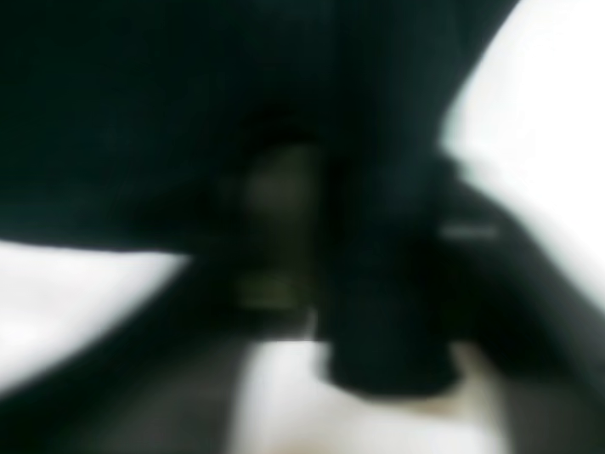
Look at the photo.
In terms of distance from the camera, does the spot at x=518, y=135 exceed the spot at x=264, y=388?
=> No
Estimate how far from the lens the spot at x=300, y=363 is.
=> Around 153 millimetres
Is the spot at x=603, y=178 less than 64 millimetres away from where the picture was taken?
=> No
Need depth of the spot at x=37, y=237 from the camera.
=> Around 170 millimetres
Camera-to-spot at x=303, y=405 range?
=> Around 155 millimetres
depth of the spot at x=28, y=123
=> Around 158 millimetres
